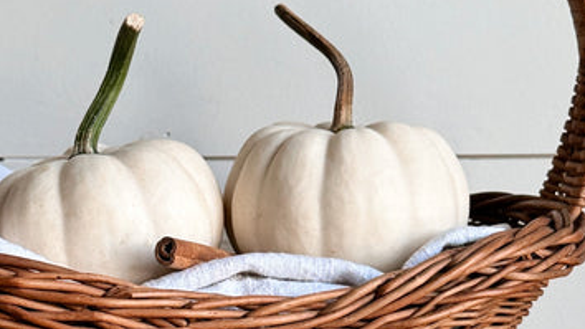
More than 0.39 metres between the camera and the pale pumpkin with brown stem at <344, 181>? yes
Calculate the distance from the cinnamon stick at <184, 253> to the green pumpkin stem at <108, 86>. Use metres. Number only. 0.101
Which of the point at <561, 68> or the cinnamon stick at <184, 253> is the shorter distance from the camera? cinnamon stick at <184, 253>
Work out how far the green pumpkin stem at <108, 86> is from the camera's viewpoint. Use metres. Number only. 0.735
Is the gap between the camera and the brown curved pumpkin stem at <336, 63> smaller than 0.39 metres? no
